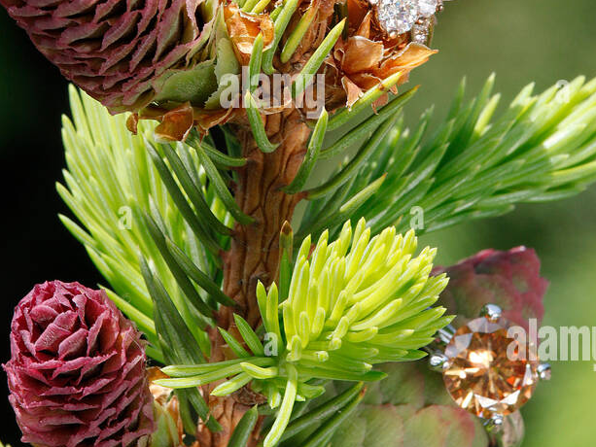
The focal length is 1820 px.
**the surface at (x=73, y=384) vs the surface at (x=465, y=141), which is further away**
the surface at (x=465, y=141)

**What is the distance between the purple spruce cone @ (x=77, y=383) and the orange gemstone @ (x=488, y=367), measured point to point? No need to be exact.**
It's about 2 inches.

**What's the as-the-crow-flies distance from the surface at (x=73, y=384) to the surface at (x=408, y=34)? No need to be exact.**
Estimated: 2 inches.

